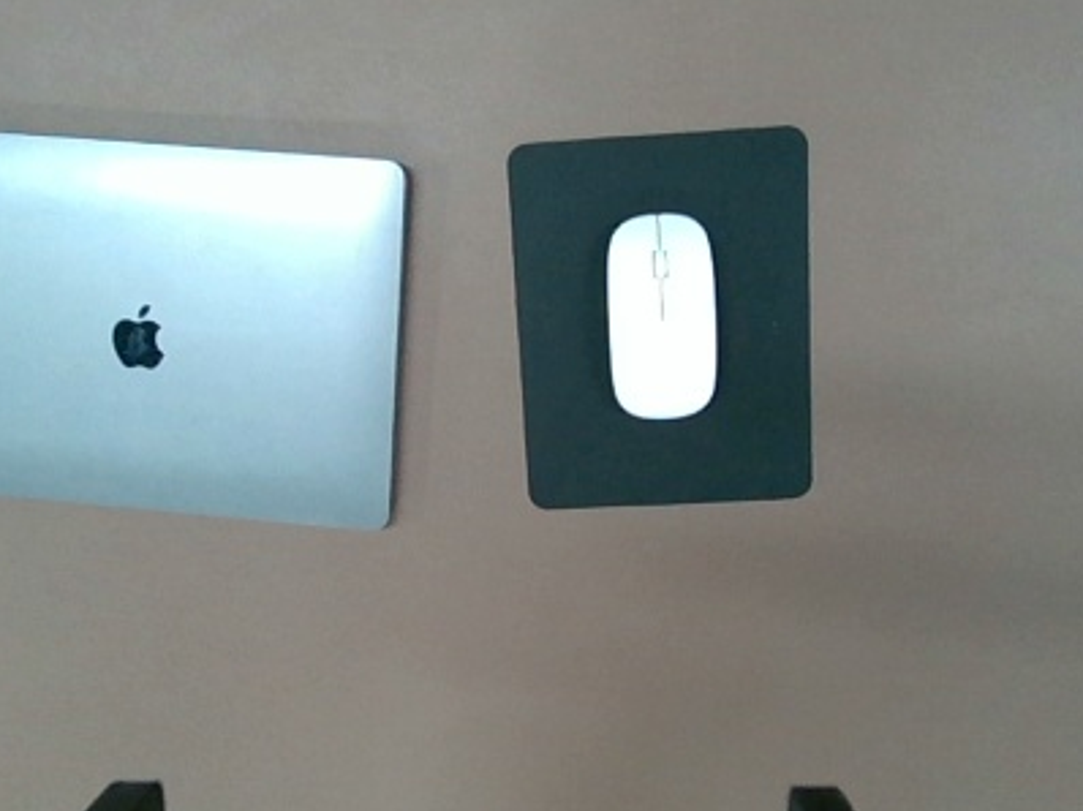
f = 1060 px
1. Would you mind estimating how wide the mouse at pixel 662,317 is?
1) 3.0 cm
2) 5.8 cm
2
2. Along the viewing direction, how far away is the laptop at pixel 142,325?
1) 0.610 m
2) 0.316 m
1
